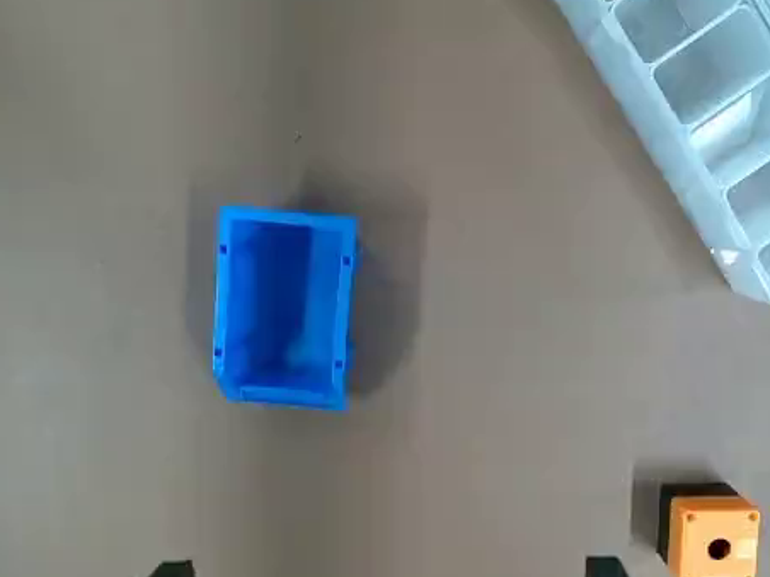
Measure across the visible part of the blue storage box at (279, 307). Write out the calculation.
Physical size ≈ 11.0 cm
Endpoints: (218, 303), (348, 312)
Size in pixels = sqrt((348 - 218)^2 + (312 - 303)^2) = 130 px
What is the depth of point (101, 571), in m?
0.68
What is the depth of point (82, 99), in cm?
60.1
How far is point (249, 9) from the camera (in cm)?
58.6
